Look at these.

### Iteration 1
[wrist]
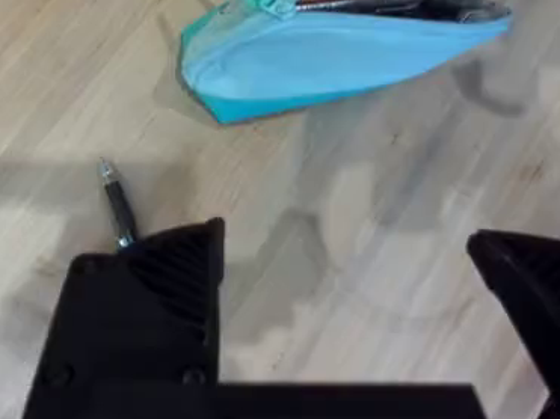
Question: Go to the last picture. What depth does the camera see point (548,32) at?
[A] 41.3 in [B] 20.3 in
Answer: B


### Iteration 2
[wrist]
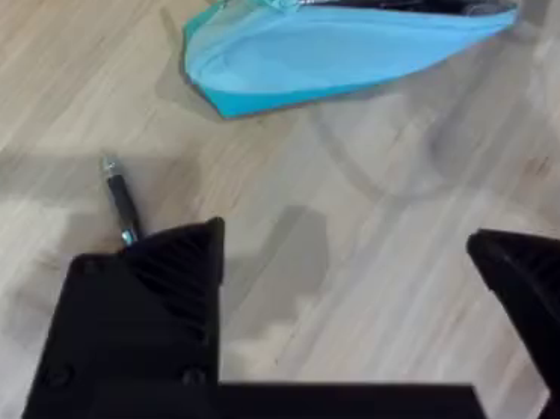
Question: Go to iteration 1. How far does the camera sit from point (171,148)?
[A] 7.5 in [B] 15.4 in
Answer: B


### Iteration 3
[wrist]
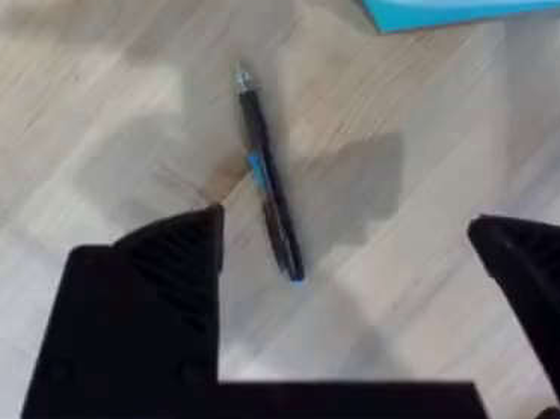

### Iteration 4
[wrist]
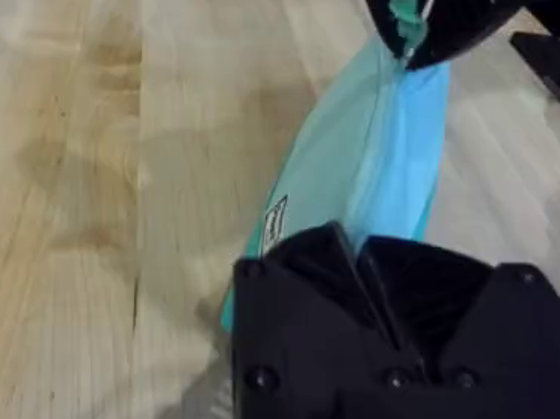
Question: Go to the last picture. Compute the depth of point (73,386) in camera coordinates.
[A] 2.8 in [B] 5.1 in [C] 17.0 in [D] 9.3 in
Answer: D

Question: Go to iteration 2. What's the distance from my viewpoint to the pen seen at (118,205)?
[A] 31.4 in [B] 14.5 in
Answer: B

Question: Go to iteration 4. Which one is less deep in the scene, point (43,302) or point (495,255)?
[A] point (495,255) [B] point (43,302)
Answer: B

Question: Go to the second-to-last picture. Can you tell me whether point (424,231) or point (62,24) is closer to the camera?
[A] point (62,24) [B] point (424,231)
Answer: A

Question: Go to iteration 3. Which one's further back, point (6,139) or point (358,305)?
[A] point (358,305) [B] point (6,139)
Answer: A

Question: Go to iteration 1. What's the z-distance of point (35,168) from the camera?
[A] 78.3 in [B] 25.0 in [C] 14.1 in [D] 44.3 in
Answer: C

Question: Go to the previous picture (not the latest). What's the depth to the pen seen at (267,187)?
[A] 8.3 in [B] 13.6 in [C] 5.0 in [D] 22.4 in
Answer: B

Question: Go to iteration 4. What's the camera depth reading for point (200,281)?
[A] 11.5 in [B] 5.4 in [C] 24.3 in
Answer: A

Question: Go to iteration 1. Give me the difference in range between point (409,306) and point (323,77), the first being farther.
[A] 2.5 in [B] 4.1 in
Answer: A

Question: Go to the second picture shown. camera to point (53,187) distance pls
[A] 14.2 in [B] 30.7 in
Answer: A

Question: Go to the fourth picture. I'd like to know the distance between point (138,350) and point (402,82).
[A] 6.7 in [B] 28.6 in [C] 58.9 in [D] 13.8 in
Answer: A

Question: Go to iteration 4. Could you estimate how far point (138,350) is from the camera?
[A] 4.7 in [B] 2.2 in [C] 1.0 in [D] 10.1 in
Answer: D

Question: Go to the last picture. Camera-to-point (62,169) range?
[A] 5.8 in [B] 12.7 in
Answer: B

